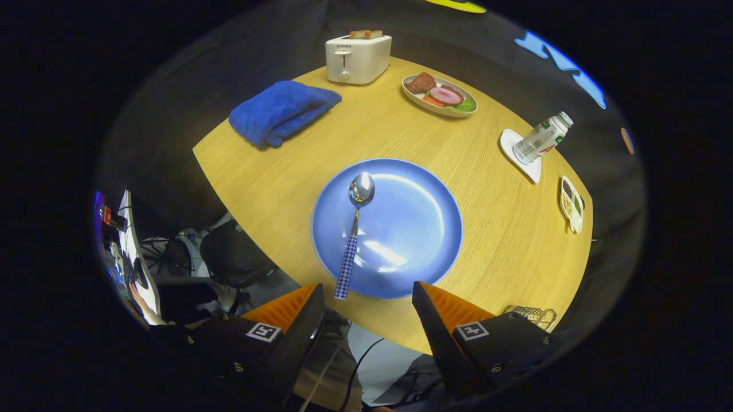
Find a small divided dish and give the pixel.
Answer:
(571, 204)

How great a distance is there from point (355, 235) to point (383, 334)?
0.558ft

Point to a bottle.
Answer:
(541, 138)

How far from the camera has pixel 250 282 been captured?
1.649 feet

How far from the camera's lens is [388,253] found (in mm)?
243

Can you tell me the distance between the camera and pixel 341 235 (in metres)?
0.242

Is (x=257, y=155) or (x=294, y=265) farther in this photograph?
(x=257, y=155)

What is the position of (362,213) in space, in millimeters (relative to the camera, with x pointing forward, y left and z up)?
(256, 12, 0)

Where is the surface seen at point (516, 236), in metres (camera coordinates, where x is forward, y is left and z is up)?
(0.265, -0.263, -0.047)

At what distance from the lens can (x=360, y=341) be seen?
32.92 inches

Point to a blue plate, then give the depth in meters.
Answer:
(413, 228), 0.256 meters

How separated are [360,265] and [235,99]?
2.040 feet

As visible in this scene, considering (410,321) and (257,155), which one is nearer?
(410,321)

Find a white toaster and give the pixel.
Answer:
(358, 56)

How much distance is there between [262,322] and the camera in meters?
0.075

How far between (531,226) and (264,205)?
48.4 centimetres

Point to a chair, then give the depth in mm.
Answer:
[235, 257], 482 mm

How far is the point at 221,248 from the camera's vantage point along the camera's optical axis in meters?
0.478

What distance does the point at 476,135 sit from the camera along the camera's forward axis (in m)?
0.336

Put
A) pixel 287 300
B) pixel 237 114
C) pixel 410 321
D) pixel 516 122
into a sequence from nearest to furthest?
1. pixel 287 300
2. pixel 410 321
3. pixel 237 114
4. pixel 516 122

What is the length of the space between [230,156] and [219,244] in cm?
39.3

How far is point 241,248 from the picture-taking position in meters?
0.498

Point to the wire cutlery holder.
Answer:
(533, 315)
